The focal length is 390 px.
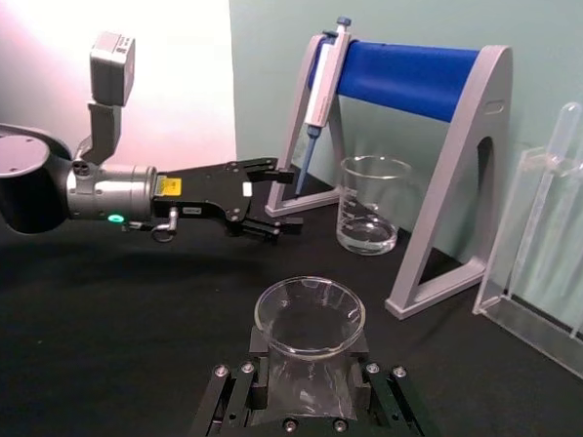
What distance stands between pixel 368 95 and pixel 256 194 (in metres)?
0.313

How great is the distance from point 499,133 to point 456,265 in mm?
206

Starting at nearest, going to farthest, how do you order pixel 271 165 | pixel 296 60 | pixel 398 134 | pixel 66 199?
pixel 66 199, pixel 271 165, pixel 398 134, pixel 296 60

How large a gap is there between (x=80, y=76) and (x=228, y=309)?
2.264 ft

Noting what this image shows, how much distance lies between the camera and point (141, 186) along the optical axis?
365mm

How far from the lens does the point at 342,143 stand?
2.162 feet

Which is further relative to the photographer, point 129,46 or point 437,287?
point 437,287

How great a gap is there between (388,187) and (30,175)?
382 mm

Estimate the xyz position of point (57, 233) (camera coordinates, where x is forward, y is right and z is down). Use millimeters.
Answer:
(557, -343, 22)

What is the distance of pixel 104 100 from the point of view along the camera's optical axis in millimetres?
285

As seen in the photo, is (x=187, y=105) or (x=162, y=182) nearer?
(x=162, y=182)

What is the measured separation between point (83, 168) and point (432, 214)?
1.085ft

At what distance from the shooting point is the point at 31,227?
360 millimetres

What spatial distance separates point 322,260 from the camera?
51.3 centimetres

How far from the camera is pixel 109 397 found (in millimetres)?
317

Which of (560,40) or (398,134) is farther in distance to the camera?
(398,134)

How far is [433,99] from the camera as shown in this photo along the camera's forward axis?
1.272 ft

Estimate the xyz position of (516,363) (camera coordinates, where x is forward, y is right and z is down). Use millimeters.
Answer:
(363, 213, 138)

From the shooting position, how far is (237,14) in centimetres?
92.4

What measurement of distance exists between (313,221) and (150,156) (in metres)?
0.581

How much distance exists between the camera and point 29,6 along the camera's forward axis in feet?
2.384

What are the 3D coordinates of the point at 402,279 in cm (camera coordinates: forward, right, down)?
(41.3, 11.9, 6.6)

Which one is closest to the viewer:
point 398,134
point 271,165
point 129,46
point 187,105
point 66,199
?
point 129,46
